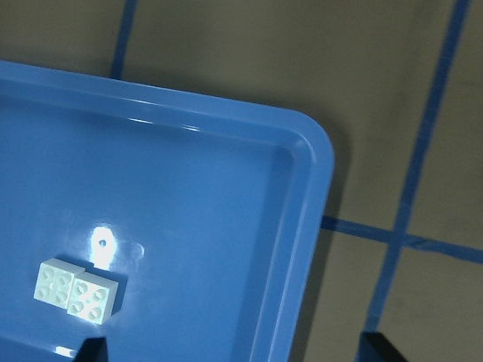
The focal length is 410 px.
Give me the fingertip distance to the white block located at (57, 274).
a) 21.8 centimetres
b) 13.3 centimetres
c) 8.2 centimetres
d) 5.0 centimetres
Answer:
a
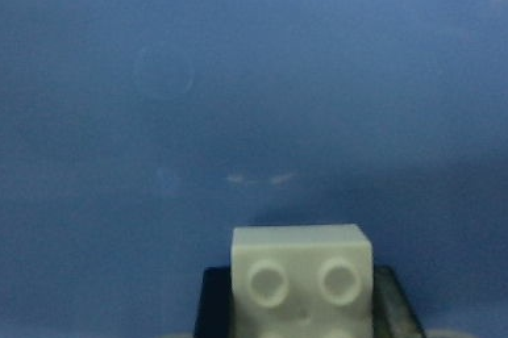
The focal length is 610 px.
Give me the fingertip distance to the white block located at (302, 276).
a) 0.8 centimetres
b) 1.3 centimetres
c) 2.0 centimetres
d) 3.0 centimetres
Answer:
d
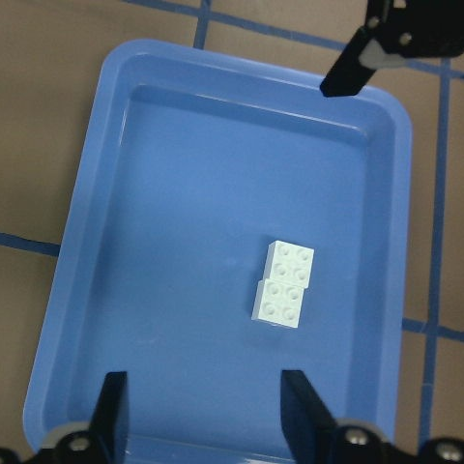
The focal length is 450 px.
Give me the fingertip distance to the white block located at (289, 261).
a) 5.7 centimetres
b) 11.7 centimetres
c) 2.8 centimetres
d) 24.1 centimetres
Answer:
d
